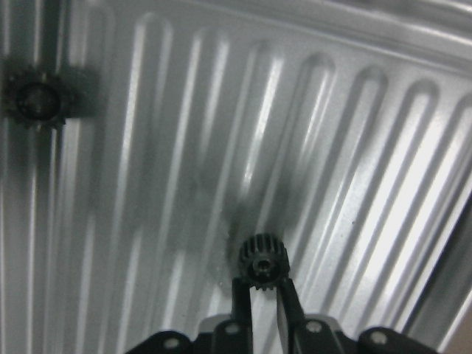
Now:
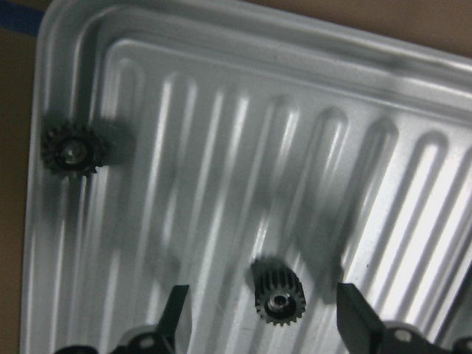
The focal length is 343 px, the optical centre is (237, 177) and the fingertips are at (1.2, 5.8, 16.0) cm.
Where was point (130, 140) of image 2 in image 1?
[102, 90]
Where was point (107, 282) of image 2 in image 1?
[84, 242]
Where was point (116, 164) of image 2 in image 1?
[87, 115]
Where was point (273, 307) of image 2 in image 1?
[256, 271]
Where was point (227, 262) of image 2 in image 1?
[209, 222]
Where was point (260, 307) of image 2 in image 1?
[243, 270]
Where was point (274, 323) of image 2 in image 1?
[256, 288]
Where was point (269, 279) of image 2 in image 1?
[254, 243]
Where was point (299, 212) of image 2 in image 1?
[283, 167]
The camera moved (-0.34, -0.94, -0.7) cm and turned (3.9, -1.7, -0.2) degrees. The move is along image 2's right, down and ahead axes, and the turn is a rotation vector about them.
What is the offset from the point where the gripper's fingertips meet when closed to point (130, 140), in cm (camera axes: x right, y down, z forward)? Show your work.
Match in image 1: (102, 90)
Lens distortion: small
With the camera's turn undone = (102, 90) rotated by (-3.9, 1.7, 0.2) degrees = (116, 115)
Disparity in y = 115 - 140 = -25 px
Pixels from centre = 115 - 177 = -62 px
Depth = (focal length · move down - pixels from centre · move ahead) / disparity = (343 · (-0.94) - (-62) · (-0.7)) / (-25) = (-322.42 - 43.4) / (-25) = -365.82 / (-25) = 14.6 cm
Right of the camera = (x - centre x) · depth / focal length = (130 - 237) · 14.6 / 343 = -4.6 cm
Down from the camera = (y - centre y) · depth / focal length = (140 - 177) · 14.6 / 343 = -1.6 cm
From the fingertips = (right, down, depth) - fingertips = (-4.6, -1.6, 14.6) - (1.2, 5.8, 16.0) = (-5.8, -7.4, -1.4) cm
If I closed now, would that point be between the fingertips? no
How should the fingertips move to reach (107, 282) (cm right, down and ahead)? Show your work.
Match in image 1: (84, 242)
Lens distortion: small
With the camera's turn undone = (84, 242) rotated by (-3.9, 1.7, 0.2) degrees = (94, 265)
Disparity in y = 265 - 282 = -17 px
Pixels from centre = 265 - 177 = 88 px
Depth = (focal length · move down - pixels from centre · move ahead) / disparity = (343 · (-0.94) - 88 · (-0.7)) / (-17) = (-322.42 - (-61.6)) / (-17) = -260.82 / (-17) = 15.3 cm
Right of the camera = (x - centre x) · depth / focal length = (107 - 237) · 15.3 / 343 = -5.8 cm
Down from the camera = (y - centre y) · depth / focal length = (282 - 177) · 15.3 / 343 = 4.7 cm
From the fingertips = (right, down, depth) - fingertips = (-5.8, 4.7, 15.3) - (1.2, 5.8, 16.0) = (-7.0, -1.1, -0.7) cm
If I closed now, would that point be between the fingertips? no
